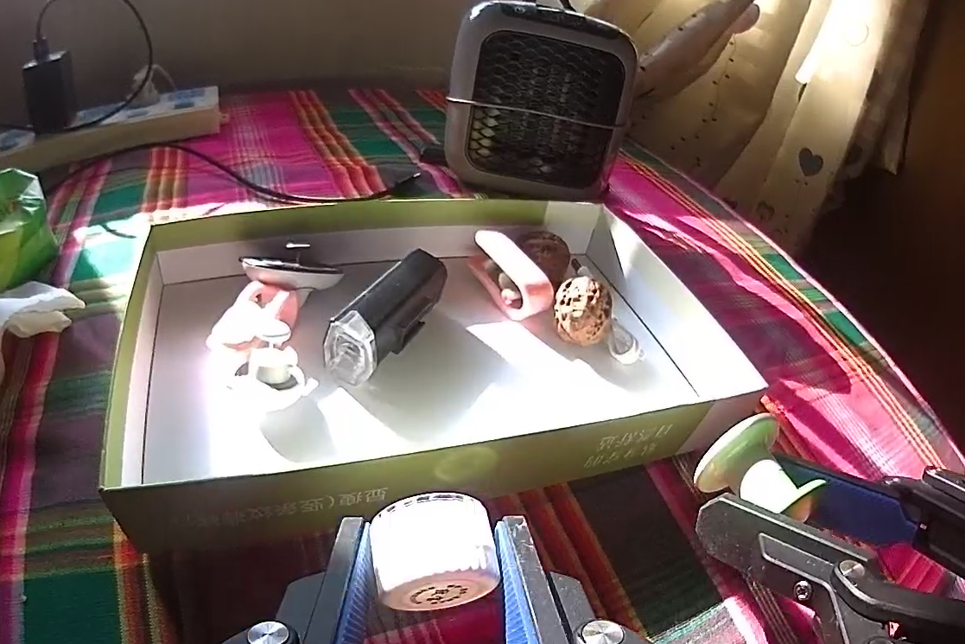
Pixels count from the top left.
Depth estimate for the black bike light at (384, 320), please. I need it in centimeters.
19.8
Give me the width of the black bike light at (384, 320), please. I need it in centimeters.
2.7
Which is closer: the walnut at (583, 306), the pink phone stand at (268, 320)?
pink phone stand
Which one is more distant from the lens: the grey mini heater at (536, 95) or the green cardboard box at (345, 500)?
grey mini heater
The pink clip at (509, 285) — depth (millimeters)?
250
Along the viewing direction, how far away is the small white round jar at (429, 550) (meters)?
0.105
